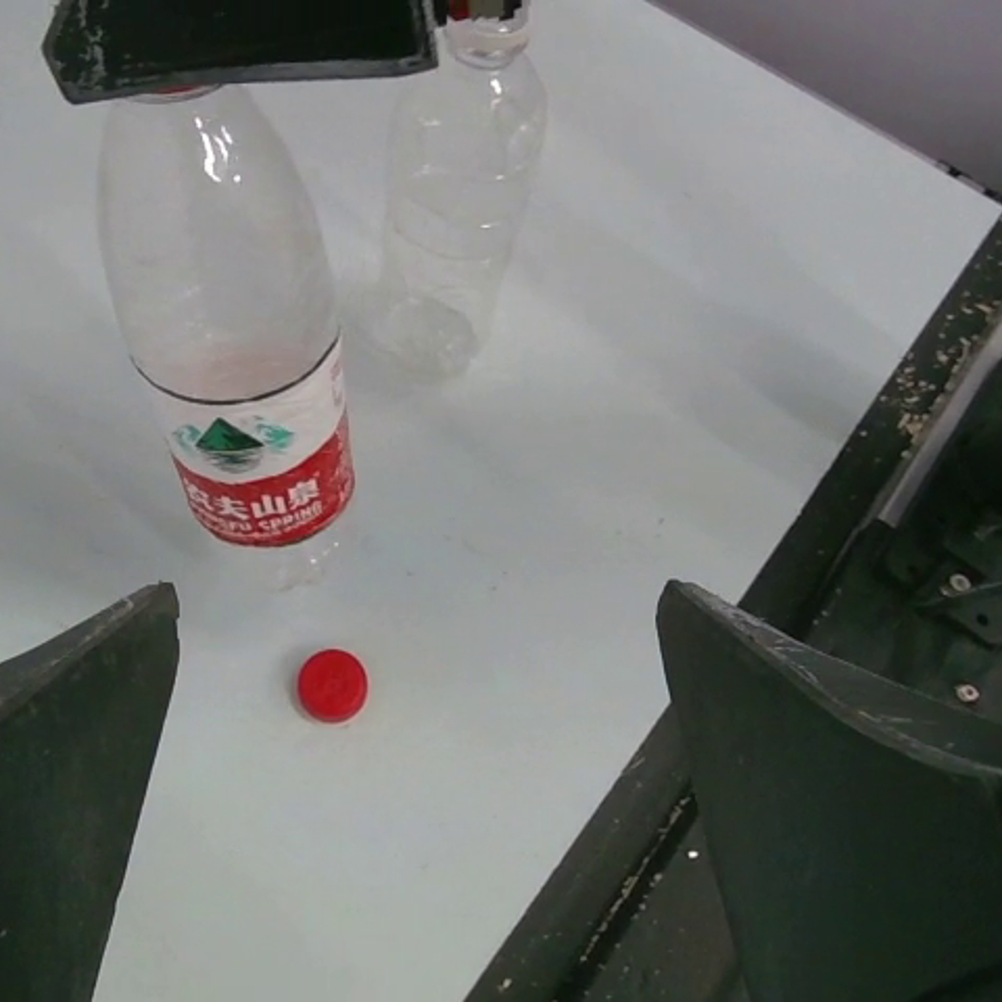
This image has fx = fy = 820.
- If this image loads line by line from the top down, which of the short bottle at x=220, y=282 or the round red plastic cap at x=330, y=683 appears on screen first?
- the short bottle
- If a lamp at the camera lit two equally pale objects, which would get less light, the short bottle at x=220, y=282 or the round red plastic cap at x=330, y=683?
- the round red plastic cap
